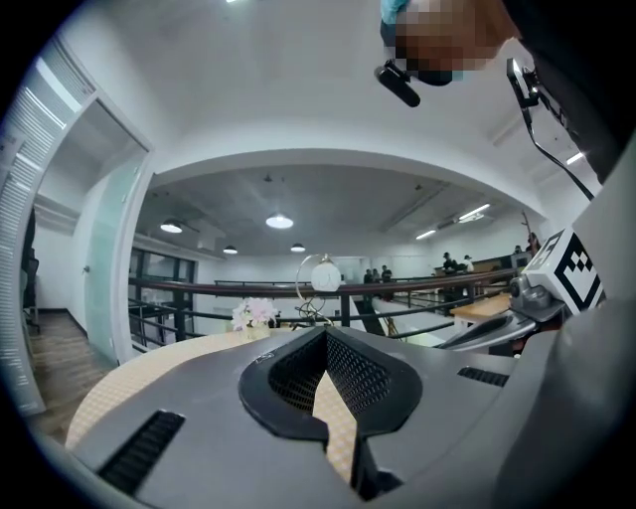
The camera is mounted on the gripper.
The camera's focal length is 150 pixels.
Input: What's the range from the camera to the spot at 192,171?
Output: From the viewpoint of this photo, the spot at 192,171 is 1164 mm away.
Input: Could you estimate how far the railing located at 199,288 is from the camera?
Output: The range from the camera to the railing located at 199,288 is 913 mm.
Input: the depth at the spot at 301,131?
Output: From where the picture was taken, the spot at 301,131 is about 1151 mm away.
Input: Which object, the spot at 433,160 or the spot at 329,392, has more distance to the camera?
Output: Between the spot at 433,160 and the spot at 329,392, the greater distance from the camera belongs to the spot at 433,160.
Input: Which one is closer to the lens, the spot at 391,366 or the spot at 292,153, in this image?
Output: Of the spot at 292,153 and the spot at 391,366, the one nearer the lens is the spot at 391,366.
